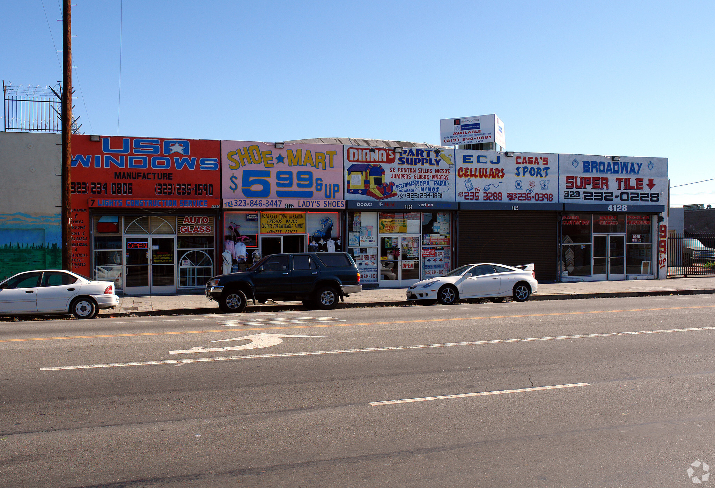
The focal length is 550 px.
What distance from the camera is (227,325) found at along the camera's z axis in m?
11.5

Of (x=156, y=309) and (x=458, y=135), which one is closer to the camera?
(x=156, y=309)

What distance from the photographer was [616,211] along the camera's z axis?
24594 mm

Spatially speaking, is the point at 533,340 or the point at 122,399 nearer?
the point at 122,399

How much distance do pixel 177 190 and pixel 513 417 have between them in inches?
657

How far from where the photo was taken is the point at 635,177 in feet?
82.4

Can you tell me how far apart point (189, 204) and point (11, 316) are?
6.72m

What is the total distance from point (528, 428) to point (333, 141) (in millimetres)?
24092

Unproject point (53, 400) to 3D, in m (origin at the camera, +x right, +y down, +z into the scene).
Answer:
(-3.34, 1.72, 6.04)

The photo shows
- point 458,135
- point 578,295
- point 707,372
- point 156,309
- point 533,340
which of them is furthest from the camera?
point 458,135

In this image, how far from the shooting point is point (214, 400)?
604 cm

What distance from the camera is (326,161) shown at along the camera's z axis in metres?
21.2

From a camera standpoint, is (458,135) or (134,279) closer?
(134,279)

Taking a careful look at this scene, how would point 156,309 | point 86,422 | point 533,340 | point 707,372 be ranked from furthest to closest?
1. point 156,309
2. point 533,340
3. point 707,372
4. point 86,422

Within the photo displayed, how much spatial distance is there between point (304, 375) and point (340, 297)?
10189 mm

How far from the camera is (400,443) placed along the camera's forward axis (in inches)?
191

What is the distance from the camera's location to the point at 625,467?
173 inches

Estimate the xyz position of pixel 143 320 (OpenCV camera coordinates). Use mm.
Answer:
(-5081, 1829, 13047)

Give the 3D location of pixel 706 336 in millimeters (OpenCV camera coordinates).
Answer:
(6343, 1687, 9992)

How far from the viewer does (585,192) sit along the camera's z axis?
24312 mm

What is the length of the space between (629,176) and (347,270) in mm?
15999

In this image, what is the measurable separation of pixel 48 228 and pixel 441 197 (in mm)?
14564

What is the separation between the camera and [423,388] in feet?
21.5
